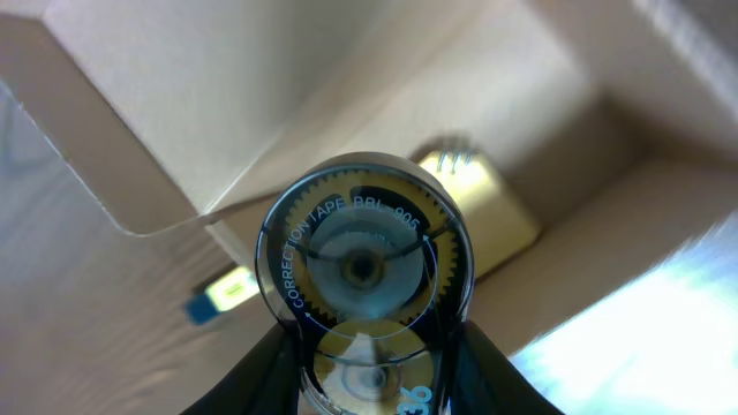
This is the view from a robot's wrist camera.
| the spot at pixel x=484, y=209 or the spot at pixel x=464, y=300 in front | the spot at pixel x=464, y=300 |
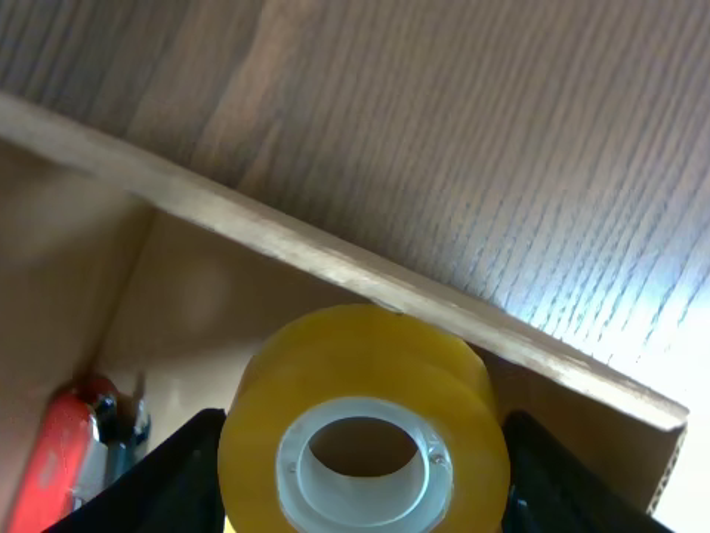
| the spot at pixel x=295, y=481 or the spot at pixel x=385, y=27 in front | the spot at pixel x=295, y=481 |
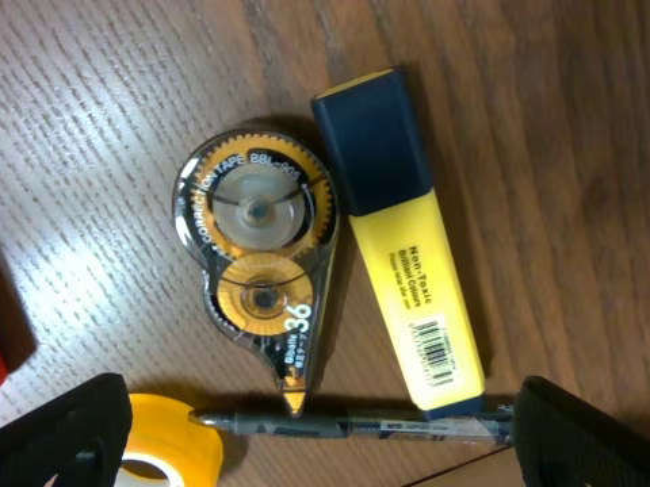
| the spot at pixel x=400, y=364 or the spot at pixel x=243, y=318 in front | the spot at pixel x=243, y=318 |
